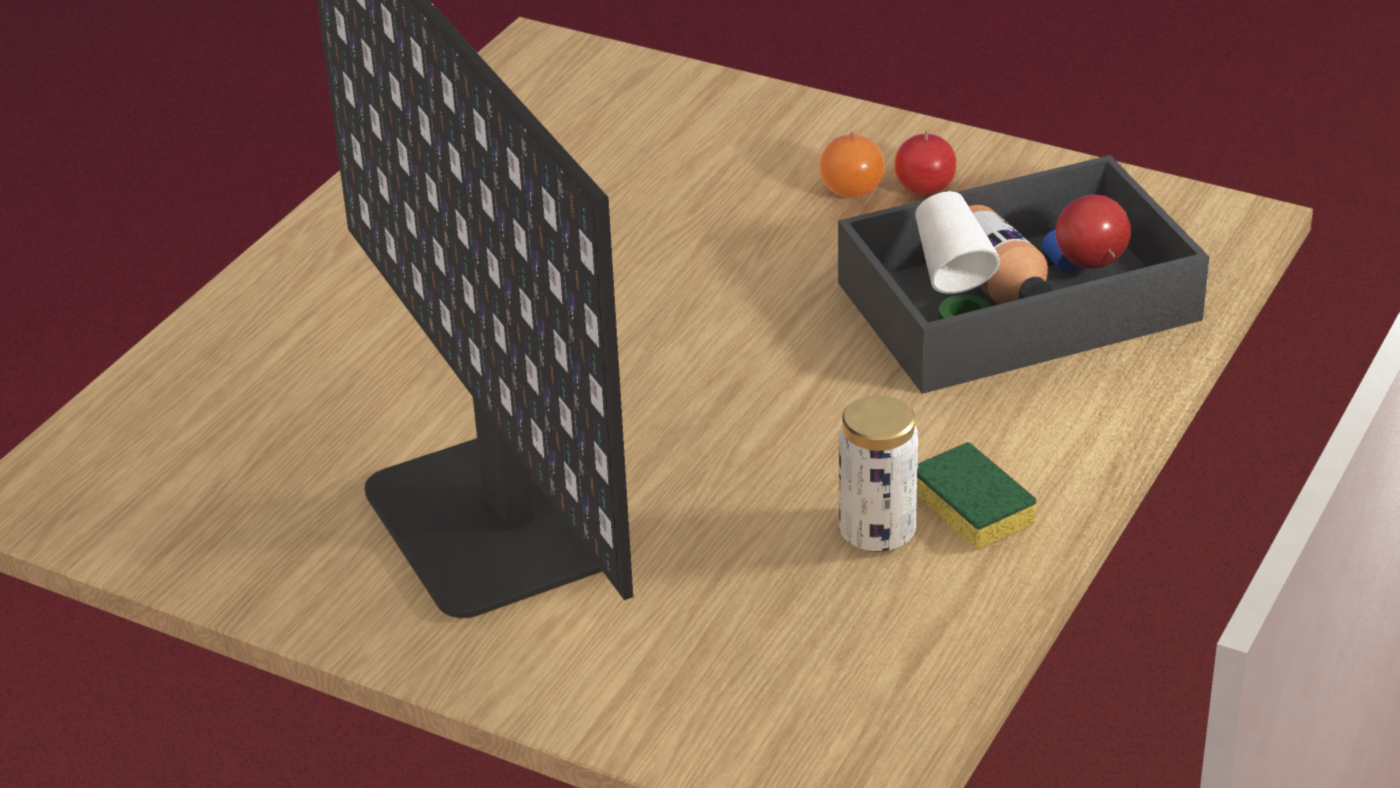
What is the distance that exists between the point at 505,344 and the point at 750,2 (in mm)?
2564

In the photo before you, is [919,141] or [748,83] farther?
[748,83]

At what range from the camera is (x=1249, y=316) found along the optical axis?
2581mm

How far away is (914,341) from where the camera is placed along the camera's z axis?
8.088 ft

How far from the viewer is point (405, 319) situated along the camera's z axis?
8.543 feet

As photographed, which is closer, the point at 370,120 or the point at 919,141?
the point at 370,120

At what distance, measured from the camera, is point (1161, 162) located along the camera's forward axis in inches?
162.92

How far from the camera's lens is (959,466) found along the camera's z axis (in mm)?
2345

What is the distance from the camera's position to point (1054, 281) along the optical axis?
2.62 m

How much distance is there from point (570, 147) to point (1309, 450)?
1.24 metres

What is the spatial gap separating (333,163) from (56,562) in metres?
1.96

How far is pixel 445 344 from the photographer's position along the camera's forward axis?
228.7 centimetres

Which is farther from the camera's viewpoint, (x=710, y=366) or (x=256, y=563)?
(x=710, y=366)

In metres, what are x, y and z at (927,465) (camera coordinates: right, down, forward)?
(0.203, 0.064, 2.348)

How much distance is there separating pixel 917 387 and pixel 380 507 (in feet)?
1.71

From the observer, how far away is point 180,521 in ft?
7.76

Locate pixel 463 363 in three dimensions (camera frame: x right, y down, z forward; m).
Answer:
(-0.203, -0.026, 2.253)

